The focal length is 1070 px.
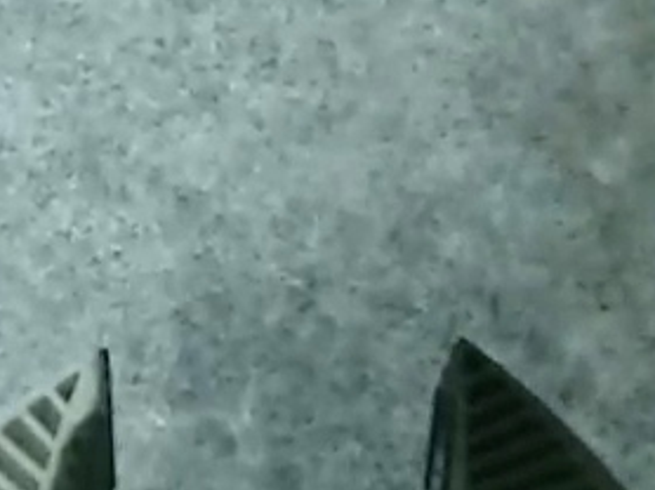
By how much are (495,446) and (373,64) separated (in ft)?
0.218

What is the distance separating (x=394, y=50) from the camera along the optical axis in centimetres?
15.8

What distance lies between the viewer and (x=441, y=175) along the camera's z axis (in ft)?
0.529

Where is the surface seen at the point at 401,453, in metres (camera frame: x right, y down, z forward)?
(0.011, 0.032, 0.168)

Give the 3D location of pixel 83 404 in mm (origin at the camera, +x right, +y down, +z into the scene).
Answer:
(-27, 17, 114)

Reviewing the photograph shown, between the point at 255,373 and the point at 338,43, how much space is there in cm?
5.1

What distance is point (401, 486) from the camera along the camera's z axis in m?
0.169

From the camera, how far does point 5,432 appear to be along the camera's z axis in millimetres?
108

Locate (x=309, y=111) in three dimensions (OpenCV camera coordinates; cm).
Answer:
(-0.3, -2.0, 15.8)

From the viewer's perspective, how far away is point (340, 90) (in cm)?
15.8

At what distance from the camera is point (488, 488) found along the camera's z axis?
0.349ft

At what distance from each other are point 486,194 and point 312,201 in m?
0.026

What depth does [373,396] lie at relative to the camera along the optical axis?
0.166m

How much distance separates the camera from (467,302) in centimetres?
16.5

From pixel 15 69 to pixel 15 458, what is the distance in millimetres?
70

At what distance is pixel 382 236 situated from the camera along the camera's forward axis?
16.2 cm

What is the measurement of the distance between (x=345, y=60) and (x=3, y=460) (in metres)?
0.080
